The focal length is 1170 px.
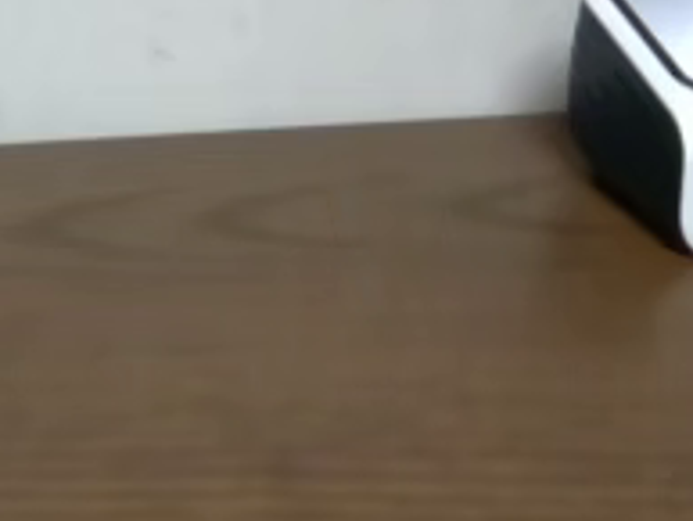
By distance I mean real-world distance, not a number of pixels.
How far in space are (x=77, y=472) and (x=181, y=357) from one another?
74mm

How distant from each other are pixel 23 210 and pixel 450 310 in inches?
7.94

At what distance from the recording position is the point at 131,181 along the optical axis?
557 millimetres

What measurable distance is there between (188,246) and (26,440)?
14.3 centimetres

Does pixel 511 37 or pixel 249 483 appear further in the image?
pixel 511 37

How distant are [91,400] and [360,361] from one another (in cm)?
9.9

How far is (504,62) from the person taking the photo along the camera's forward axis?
62.7 centimetres

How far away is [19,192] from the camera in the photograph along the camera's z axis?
542 millimetres

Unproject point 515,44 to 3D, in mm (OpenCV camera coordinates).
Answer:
(81, -108, 624)

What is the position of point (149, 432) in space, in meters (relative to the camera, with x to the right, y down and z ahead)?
(-0.067, 0.058, 0.390)

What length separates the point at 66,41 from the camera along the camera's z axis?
0.58 m

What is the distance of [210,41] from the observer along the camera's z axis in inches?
23.26

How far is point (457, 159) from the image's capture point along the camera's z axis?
1.923 feet

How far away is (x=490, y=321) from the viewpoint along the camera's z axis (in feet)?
1.51

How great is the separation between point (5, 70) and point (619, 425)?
13.60 inches

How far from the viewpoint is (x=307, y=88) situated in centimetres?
61.4

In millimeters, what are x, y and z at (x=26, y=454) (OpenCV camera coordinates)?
(-106, 65, 376)

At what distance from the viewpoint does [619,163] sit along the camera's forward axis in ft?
1.77

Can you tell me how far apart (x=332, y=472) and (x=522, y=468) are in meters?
0.06
